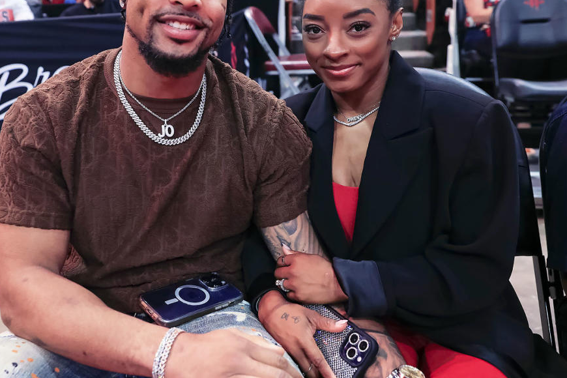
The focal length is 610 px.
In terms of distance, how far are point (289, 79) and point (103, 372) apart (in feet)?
11.7

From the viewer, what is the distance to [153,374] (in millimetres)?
1116

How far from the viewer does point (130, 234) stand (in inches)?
53.6

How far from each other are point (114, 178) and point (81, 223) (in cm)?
13

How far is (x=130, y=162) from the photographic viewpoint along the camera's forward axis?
1.35 meters

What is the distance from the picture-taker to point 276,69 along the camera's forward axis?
4688 mm

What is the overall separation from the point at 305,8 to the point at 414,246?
2.05ft

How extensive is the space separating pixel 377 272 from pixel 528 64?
11.3 feet

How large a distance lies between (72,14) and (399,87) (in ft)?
16.2

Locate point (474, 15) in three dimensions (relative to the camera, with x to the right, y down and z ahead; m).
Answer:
(1.51, -1.37, 4.88)

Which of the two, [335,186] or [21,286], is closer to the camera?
[21,286]

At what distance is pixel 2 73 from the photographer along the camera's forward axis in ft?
12.0

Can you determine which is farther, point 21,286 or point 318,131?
point 318,131

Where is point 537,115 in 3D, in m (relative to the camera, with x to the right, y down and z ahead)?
(1.64, -0.48, 4.05)

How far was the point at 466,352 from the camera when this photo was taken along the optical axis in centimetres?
133

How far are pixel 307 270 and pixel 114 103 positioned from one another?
0.58 meters

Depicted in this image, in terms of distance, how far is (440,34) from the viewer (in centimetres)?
623

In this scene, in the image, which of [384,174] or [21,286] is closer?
[21,286]

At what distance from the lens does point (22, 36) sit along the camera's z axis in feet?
12.0

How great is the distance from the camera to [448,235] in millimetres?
1408

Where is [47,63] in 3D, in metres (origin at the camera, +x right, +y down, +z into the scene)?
(-1.46, -0.78, 3.69)
